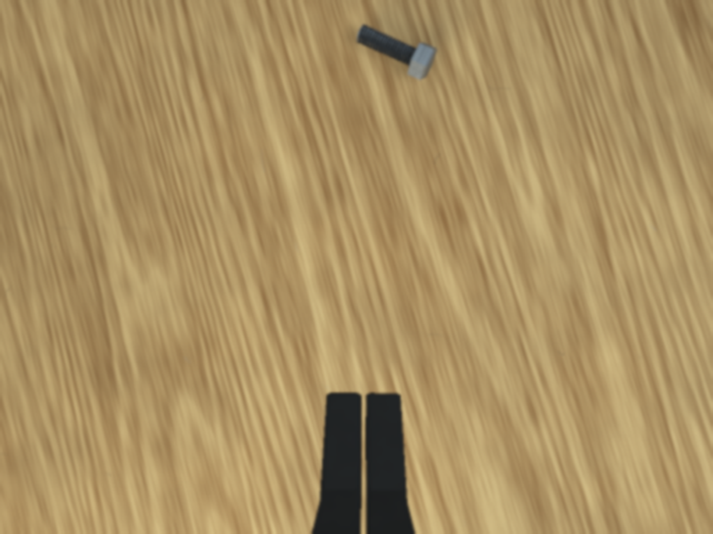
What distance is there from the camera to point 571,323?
258 mm

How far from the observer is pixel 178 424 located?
278 millimetres

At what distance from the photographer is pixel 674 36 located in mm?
256

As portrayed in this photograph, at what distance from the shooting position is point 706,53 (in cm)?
25.4

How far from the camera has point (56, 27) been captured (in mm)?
290

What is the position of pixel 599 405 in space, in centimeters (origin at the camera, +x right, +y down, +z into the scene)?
(12.1, 6.9, 25.6)

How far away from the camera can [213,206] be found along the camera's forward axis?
10.97 inches

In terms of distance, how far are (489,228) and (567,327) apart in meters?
0.063

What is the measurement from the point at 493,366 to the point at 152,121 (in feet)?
0.738

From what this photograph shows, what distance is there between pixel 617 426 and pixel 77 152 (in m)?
0.320

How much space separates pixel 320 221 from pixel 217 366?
0.095 metres

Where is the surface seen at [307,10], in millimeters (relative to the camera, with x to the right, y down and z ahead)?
(-26, -138, 276)

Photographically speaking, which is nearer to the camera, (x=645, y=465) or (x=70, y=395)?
(x=645, y=465)

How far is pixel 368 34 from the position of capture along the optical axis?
0.259 metres

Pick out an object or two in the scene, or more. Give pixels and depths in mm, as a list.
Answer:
- bolt (398, 50): 258 mm

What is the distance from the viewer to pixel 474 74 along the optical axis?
0.872 ft
